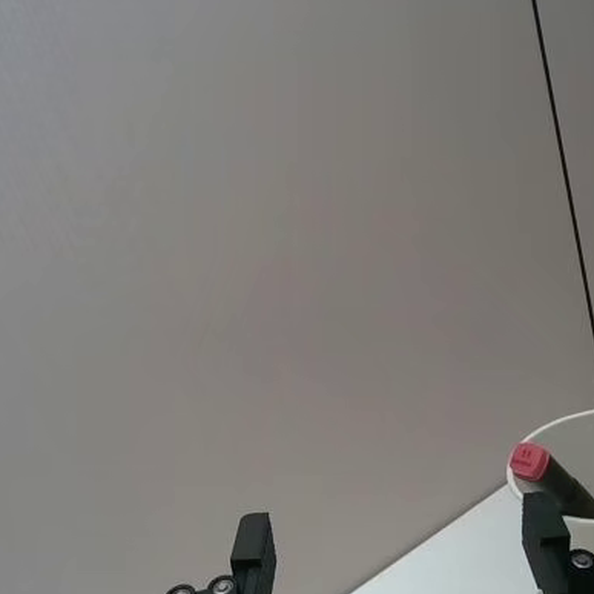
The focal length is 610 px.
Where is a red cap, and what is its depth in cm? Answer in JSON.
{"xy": [530, 458], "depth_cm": 22.9}
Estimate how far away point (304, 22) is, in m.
0.336
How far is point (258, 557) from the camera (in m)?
0.159
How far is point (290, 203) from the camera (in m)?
0.346
